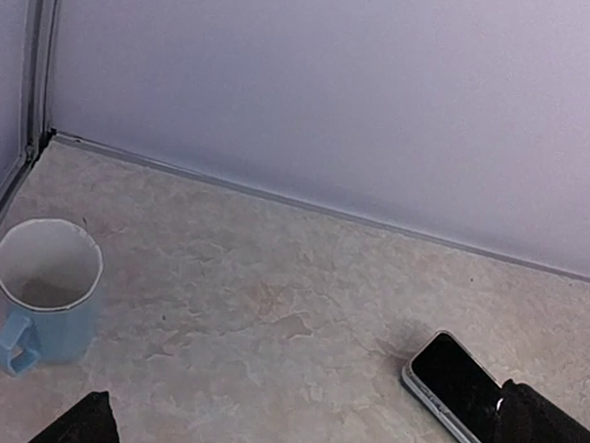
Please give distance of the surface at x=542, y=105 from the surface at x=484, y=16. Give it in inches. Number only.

6.5

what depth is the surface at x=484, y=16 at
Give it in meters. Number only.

0.458

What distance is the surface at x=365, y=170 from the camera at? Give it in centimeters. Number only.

60.9

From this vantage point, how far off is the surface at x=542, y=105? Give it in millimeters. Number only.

542

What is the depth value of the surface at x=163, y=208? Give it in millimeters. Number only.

520

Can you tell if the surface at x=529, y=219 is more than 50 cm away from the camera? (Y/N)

Y.

